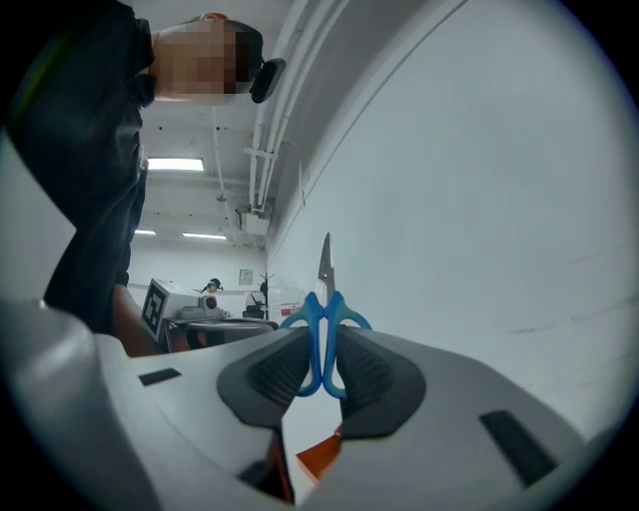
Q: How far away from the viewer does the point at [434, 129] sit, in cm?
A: 31.7 centimeters
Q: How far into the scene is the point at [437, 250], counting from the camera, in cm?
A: 34.8 centimeters
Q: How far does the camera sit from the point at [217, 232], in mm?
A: 3912 millimeters
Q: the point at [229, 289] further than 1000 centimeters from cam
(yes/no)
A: No
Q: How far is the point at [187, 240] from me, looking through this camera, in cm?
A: 385.8 centimeters
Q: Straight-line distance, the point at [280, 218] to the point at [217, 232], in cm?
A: 263.4 centimeters
